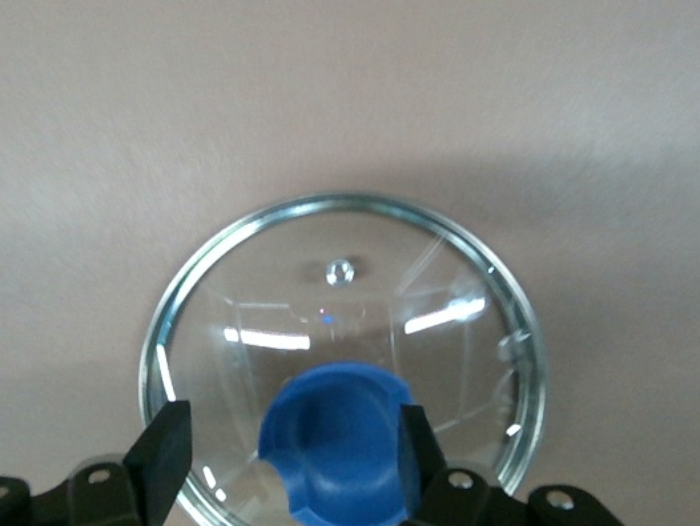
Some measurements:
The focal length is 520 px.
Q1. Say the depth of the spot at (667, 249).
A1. 9.1 in

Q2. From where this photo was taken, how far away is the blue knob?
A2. 6.9 in

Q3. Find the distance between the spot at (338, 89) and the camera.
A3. 8.4 in

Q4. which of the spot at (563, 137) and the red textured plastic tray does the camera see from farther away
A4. not in the image

